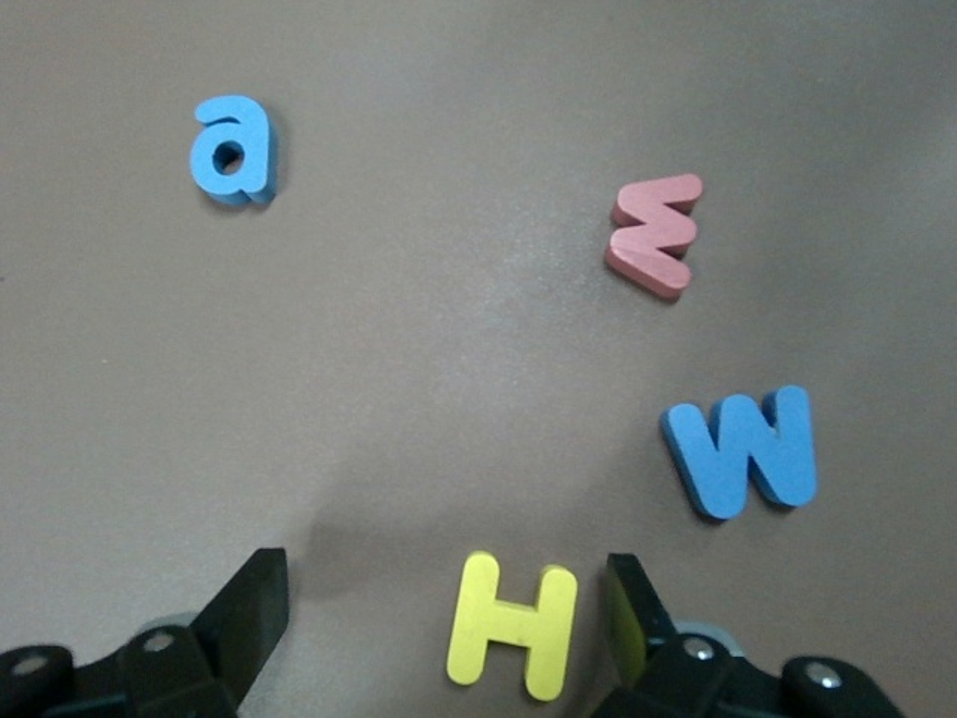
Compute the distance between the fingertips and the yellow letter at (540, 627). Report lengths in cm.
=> 3 cm
